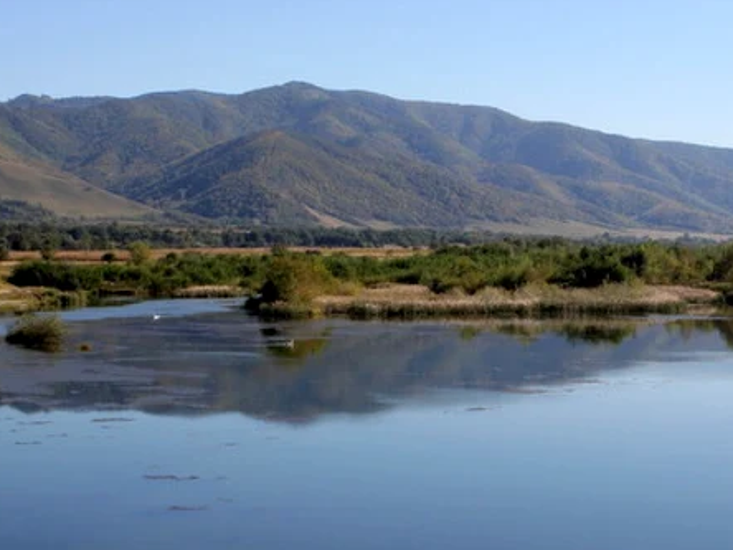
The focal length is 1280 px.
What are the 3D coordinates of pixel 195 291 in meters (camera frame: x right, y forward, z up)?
(-8.20, 61.45, -0.79)

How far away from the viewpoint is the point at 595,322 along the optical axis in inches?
1912

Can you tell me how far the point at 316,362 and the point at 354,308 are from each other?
16082mm

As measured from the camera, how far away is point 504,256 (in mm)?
66999

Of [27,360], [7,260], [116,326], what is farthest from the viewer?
[7,260]

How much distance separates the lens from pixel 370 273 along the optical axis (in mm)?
62544

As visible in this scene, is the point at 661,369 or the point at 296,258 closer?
the point at 661,369

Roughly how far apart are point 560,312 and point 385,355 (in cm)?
1692

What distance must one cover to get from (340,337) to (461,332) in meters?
4.85

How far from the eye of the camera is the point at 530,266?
193 ft

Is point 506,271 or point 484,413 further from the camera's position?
point 506,271

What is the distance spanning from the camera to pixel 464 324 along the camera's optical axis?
1851 inches

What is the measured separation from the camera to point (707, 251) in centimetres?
7386

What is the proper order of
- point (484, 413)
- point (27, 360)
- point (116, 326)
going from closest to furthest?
1. point (484, 413)
2. point (27, 360)
3. point (116, 326)

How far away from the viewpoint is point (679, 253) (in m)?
69.7

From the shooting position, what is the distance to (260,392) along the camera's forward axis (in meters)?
29.6

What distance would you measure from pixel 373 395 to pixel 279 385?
249 centimetres

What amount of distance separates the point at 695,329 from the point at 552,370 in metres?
13.7

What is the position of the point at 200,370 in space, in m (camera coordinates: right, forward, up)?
(-4.27, 33.01, -2.47)

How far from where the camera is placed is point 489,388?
30691 mm

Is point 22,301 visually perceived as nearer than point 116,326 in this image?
No

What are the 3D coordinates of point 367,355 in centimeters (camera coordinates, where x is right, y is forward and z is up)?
(2, 3652, -230)

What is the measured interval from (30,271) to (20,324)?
22.2 metres
